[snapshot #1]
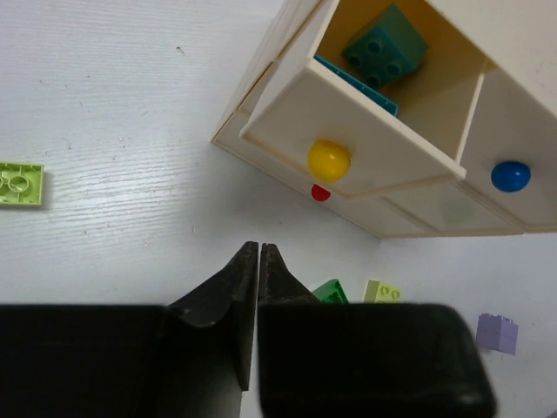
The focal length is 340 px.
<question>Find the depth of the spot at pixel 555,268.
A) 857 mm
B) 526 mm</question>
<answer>B) 526 mm</answer>
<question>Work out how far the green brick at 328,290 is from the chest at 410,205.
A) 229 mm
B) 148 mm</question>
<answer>A) 229 mm</answer>
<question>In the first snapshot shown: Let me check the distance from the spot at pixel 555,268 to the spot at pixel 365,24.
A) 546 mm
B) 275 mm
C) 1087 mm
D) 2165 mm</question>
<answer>A) 546 mm</answer>
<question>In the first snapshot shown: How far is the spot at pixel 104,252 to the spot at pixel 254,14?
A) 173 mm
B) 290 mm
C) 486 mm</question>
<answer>B) 290 mm</answer>
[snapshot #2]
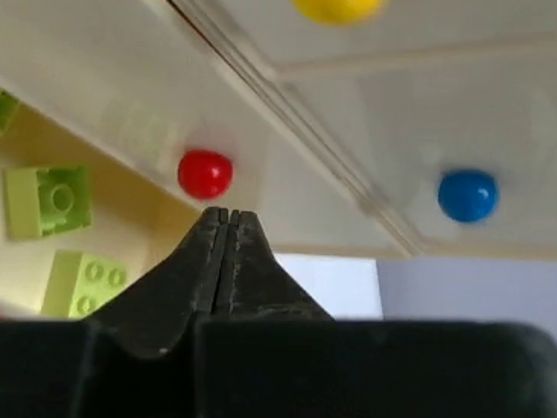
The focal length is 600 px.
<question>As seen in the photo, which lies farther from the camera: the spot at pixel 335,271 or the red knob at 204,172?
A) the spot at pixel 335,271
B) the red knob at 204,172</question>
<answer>A) the spot at pixel 335,271</answer>
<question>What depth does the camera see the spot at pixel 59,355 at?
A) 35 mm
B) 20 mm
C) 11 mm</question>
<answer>A) 35 mm</answer>
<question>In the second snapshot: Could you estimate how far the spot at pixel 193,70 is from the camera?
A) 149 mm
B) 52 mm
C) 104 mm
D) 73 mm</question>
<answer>A) 149 mm</answer>
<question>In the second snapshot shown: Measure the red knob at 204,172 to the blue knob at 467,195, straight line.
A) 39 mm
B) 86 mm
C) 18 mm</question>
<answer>B) 86 mm</answer>
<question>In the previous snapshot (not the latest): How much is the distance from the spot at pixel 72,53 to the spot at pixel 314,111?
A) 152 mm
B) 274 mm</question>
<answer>B) 274 mm</answer>
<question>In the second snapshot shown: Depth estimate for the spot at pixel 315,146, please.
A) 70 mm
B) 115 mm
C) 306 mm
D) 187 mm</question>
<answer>D) 187 mm</answer>
